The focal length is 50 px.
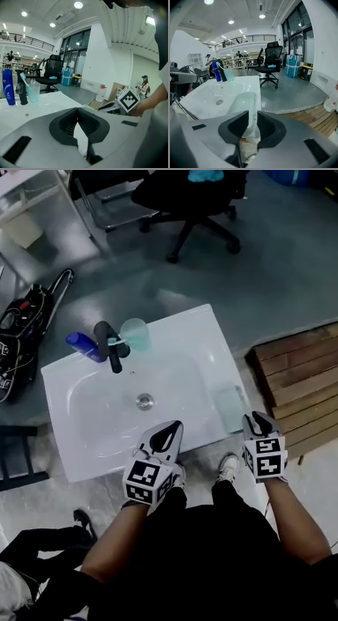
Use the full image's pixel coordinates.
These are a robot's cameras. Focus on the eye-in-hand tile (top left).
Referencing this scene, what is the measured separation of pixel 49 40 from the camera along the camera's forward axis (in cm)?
339.4

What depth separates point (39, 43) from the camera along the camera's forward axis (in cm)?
271.4

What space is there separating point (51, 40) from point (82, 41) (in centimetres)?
365.6

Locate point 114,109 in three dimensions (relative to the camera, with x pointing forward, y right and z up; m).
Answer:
(0.185, 0.129, -0.104)

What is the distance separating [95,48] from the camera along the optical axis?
7.791 ft

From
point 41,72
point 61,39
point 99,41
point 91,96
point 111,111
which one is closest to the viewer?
point 111,111

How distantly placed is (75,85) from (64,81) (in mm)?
625

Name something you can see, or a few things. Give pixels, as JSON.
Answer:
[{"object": "blue bottle", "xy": [8, 87]}]

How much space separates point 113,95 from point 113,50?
6.932ft

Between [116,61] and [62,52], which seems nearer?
[116,61]

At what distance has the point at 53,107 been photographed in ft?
0.777

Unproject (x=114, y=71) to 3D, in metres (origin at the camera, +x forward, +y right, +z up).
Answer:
(2.075, 1.354, 0.541)

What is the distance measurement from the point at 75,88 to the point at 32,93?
2.097m

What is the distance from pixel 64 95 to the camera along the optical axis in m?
0.398

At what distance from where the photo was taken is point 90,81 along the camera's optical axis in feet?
8.122

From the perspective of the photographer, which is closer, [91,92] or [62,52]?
[91,92]

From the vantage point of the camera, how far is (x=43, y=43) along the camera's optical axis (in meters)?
2.992

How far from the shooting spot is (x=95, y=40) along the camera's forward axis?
2.283m
